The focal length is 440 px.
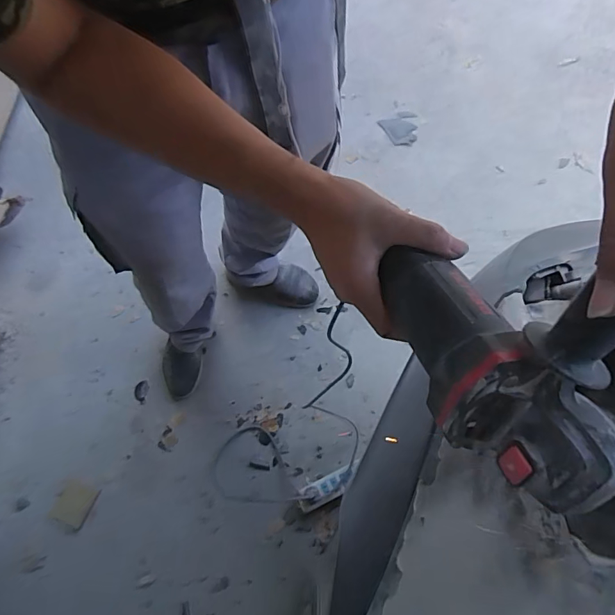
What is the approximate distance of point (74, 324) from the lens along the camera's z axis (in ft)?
3.900

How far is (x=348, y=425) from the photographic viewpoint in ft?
3.603

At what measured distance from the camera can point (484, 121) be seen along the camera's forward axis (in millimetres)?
1333

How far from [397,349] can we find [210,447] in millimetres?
540

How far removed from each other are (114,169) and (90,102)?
197mm

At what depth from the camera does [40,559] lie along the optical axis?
1.044 meters

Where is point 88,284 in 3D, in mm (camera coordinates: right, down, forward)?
(-610, -65, 1228)

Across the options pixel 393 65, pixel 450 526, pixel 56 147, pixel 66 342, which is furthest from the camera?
pixel 393 65

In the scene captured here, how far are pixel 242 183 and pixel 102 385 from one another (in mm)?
978

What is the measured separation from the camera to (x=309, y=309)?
46.98 inches

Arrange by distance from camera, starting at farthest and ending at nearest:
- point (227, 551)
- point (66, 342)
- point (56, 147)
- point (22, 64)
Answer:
1. point (66, 342)
2. point (227, 551)
3. point (56, 147)
4. point (22, 64)

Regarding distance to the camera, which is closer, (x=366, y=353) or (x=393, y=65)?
(x=366, y=353)

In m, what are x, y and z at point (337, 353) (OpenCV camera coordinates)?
(0.081, 0.123, 1.169)

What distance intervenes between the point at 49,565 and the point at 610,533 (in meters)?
1.233

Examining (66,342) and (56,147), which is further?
(66,342)

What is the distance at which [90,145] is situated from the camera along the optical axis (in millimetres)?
498

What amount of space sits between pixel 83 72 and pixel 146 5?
96mm

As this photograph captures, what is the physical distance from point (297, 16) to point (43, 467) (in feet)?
3.746

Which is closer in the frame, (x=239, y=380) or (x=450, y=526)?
(x=450, y=526)

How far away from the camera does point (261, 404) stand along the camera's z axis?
1133 millimetres

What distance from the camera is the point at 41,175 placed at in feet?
4.181

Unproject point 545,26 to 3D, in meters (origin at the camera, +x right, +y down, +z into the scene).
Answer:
(0.796, -0.940, 1.477)

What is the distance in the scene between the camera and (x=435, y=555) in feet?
1.317
